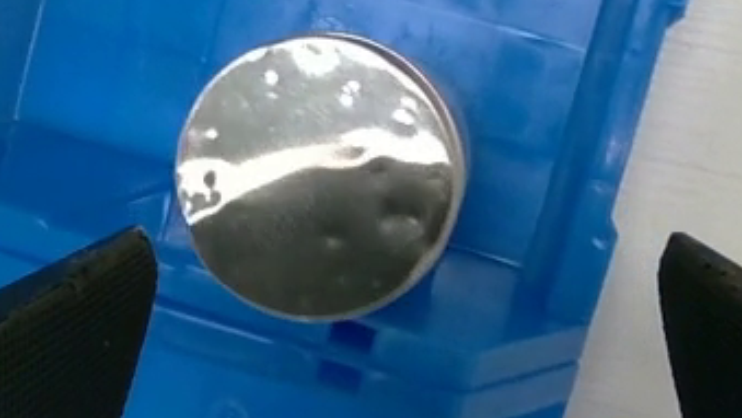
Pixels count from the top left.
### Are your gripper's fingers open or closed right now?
Open, spread wide apart

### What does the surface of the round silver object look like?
It is shiny and reflective, with small dents and bumps.

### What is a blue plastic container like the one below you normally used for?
Holding or storing things

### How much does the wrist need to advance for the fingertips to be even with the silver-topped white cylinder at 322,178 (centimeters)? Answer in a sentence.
The approach depth from the fingertips to the silver-topped white cylinder at 322,178 is about 2.2 centimetres.

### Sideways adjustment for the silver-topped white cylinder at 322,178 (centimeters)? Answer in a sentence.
The left/right displacement of the silver-topped white cylinder at 322,178 relative to the tool tip is 1.7 centimetres to the left.

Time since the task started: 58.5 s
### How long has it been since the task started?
58.5 seconds

